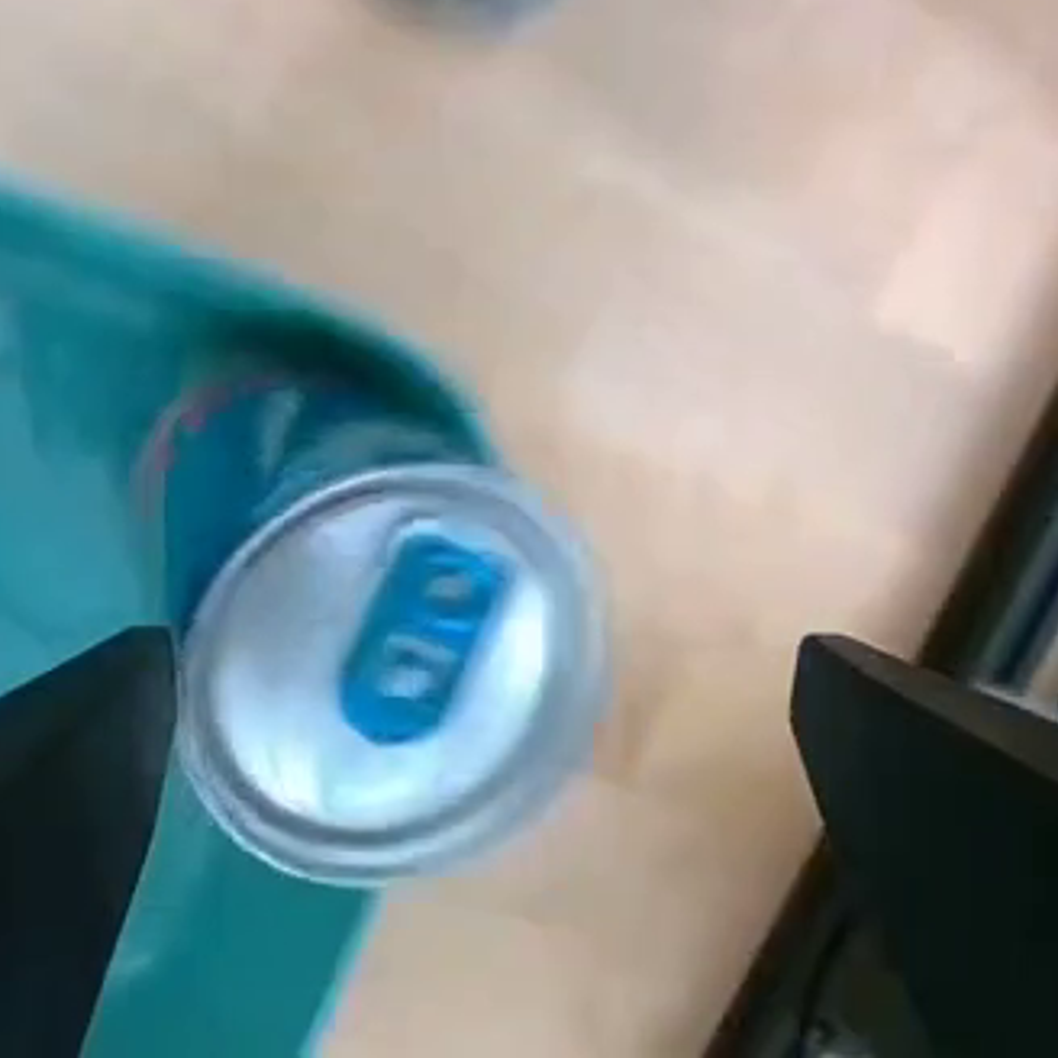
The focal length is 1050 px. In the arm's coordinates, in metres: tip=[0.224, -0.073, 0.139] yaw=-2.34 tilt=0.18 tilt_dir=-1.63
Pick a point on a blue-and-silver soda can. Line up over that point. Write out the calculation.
Blue-and-silver soda can: pixel (375, 572)
Going straight down, the gripper lands at: (454, 598)
Error right in the picture ~ -0.010 m
Error up in the picture ~ 0.003 m
Picture right, in the arm's axes = (cos(yaw), sin(yaw)) = (cos(-2.34), sin(-2.34)) = (-0.696, -0.718)
Picture up, in the arm's axes = (-sin(yaw), cos(yaw)) = (0.718, -0.696)
Move = error right * picture right + error up * picture up = -0.010 * (-0.696, -0.718) + 0.003 * (0.718, -0.696) = (0.009, 0.005) m
New position = tip + move = (0.224, -0.073) + (0.009, 0.005) = (0.233, -0.068) m
Length of the move = sqrt(0.009**2 + 0.005**2) = 0.010 m
Lined up already (within 0.02 m)? 0.010 < 0.02, so yes
